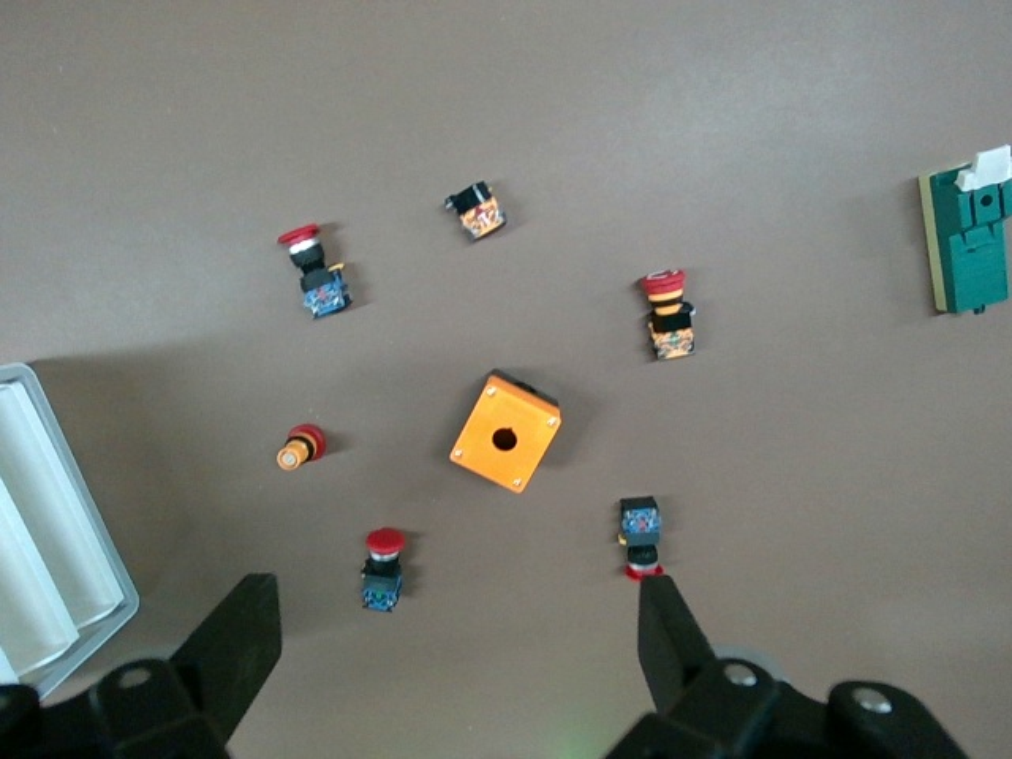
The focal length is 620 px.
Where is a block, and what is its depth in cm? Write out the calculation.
Position in the image: (511, 427)
Endpoints: (472, 414), (544, 450)
Apparent size = √((544 - 472)² + (450 - 414)²) = 80 px
Real size ≈ 6.9 cm
Distance from the camera = focal length × real size / apparent size = 620 × 6.9 / 80 = 53.5 cm
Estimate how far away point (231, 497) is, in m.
0.625
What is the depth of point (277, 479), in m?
0.617
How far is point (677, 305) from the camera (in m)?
0.532
